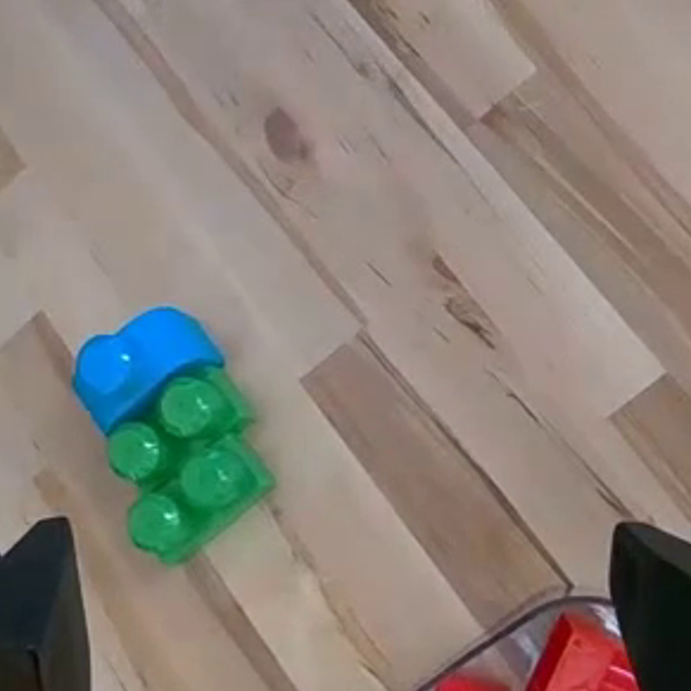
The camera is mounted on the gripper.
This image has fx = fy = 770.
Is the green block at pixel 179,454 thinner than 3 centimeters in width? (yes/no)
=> No.
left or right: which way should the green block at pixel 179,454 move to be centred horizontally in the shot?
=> right
